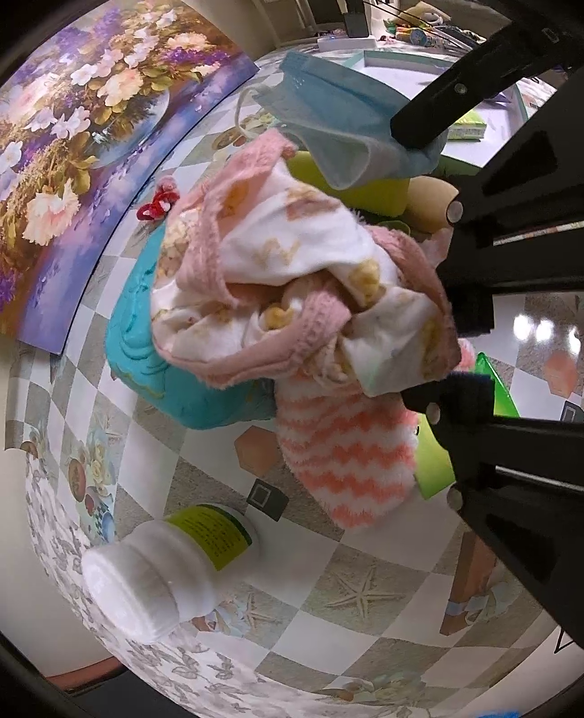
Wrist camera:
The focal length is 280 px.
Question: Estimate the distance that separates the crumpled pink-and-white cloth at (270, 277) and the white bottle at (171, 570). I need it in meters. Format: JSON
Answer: {"value_m": 0.121}

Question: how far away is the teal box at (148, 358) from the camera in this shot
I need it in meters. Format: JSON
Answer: {"value_m": 0.091}

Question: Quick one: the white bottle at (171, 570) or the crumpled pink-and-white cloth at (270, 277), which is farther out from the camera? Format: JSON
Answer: {"value": "white bottle"}

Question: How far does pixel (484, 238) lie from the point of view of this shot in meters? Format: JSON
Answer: {"value_m": 0.059}

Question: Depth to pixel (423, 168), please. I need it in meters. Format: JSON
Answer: {"value_m": 0.087}

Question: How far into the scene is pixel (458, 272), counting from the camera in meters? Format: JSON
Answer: {"value_m": 0.064}

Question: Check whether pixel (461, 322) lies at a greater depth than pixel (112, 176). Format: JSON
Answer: {"value": false}

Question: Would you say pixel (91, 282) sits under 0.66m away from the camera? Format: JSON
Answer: {"value": true}

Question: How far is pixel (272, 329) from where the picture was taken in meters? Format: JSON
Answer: {"value_m": 0.063}

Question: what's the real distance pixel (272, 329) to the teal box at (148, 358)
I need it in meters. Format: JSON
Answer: {"value_m": 0.056}

